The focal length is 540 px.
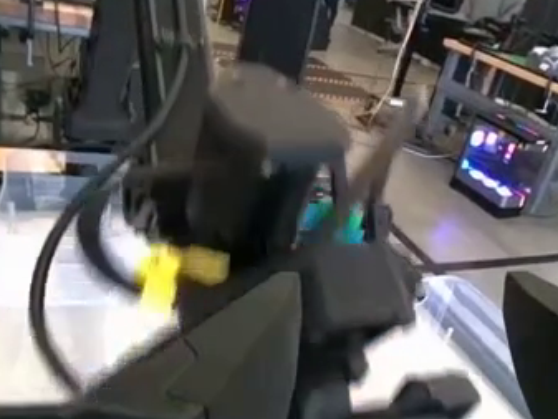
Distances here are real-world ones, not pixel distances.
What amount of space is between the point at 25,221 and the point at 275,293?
636 millimetres

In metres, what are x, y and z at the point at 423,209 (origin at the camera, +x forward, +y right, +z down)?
(3.021, 0.830, 0.000)

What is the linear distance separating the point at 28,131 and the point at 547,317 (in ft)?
8.967

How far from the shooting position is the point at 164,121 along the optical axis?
0.332m

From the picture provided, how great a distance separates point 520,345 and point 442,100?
4071mm

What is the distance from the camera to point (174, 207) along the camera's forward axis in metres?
0.263

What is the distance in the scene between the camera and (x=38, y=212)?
677mm

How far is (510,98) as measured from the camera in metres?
3.449

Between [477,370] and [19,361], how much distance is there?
0.446 meters

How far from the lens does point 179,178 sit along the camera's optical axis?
26.2 centimetres

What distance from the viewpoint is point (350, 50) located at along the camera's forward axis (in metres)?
4.848

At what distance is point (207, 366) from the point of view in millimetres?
68

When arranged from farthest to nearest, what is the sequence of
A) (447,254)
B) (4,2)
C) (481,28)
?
1. (481,28)
2. (447,254)
3. (4,2)

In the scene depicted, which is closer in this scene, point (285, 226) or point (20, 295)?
point (285, 226)

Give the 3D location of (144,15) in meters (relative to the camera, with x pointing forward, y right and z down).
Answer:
(0.360, -0.084, -0.124)

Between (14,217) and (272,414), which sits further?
(14,217)

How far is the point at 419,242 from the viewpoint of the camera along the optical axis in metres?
2.634

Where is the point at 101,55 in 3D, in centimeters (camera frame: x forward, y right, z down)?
(54.9, -16.9, -14.9)

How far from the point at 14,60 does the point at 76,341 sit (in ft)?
9.882

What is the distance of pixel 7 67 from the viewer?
3038 millimetres

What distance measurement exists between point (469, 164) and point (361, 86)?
139.6 cm

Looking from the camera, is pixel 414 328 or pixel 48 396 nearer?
pixel 48 396

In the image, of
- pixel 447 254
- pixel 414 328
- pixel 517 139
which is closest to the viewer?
pixel 414 328
